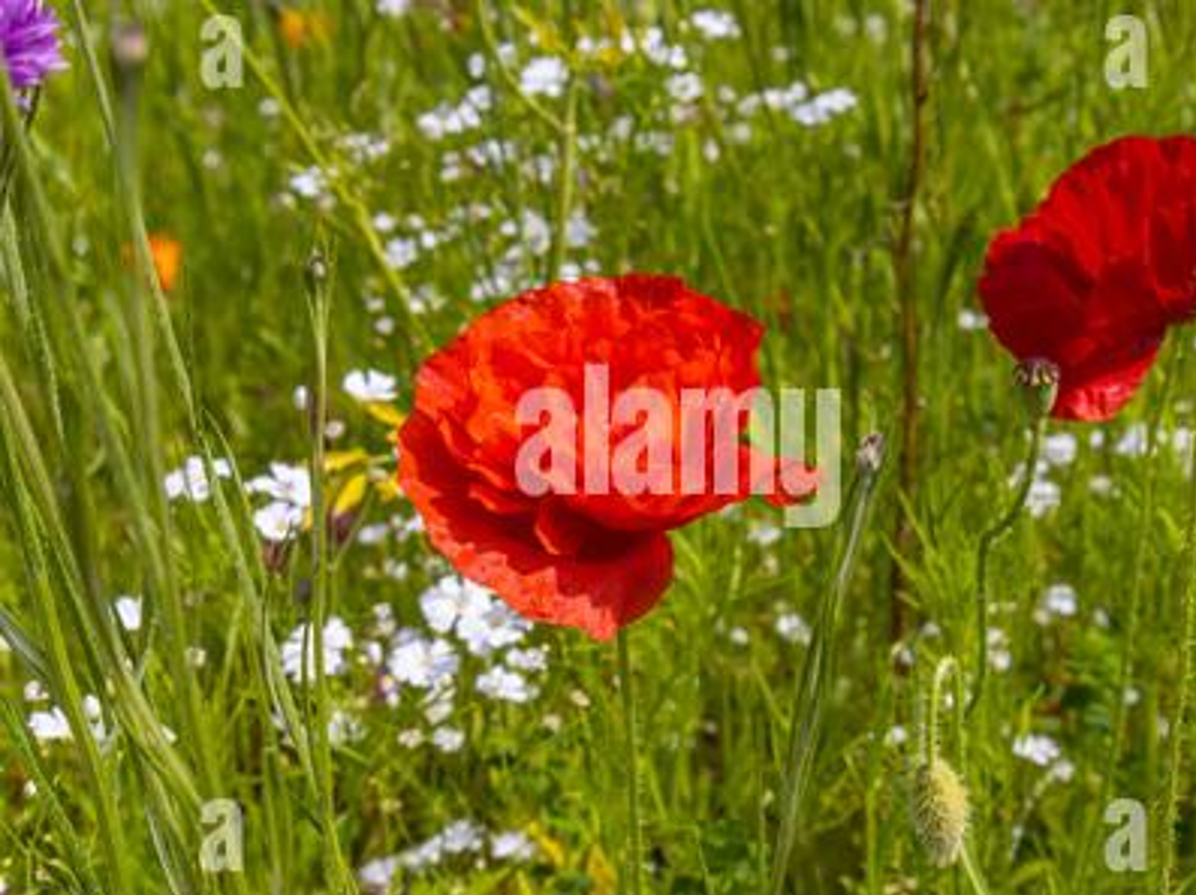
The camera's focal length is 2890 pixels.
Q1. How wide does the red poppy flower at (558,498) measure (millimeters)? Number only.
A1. 53

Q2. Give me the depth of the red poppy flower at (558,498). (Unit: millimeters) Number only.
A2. 408

